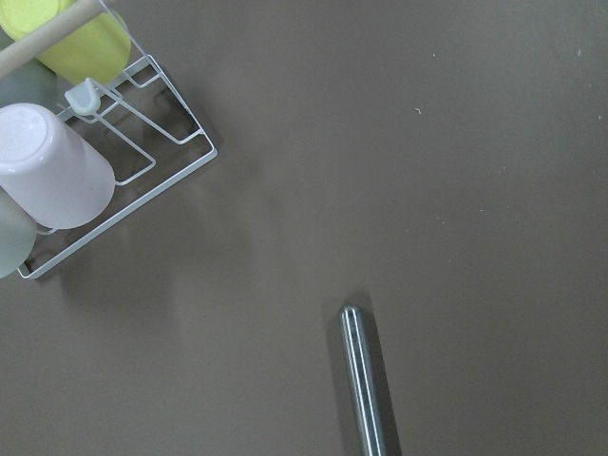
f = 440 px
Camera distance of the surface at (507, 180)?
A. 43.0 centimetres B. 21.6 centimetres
A
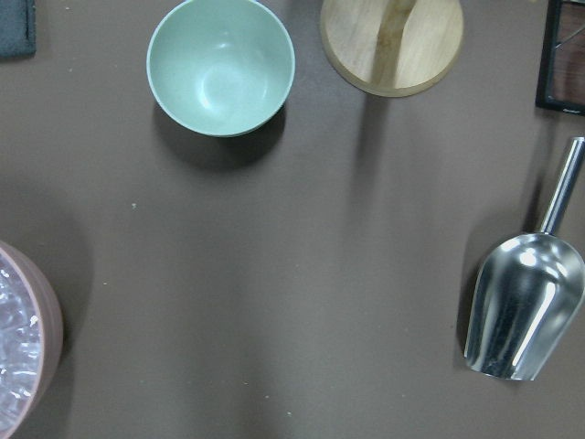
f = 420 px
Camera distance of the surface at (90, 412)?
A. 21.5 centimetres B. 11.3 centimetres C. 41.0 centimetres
C
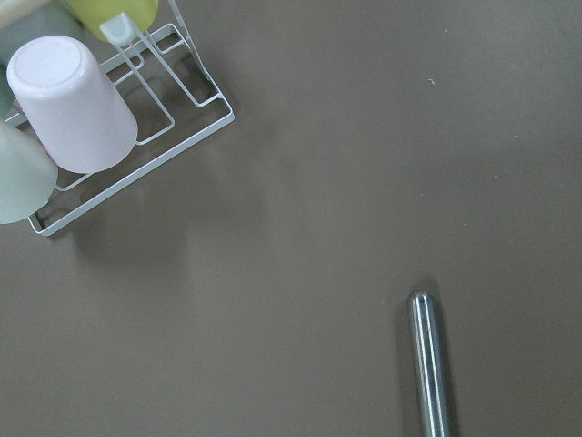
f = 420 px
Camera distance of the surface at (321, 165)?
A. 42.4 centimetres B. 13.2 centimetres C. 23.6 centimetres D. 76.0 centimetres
A
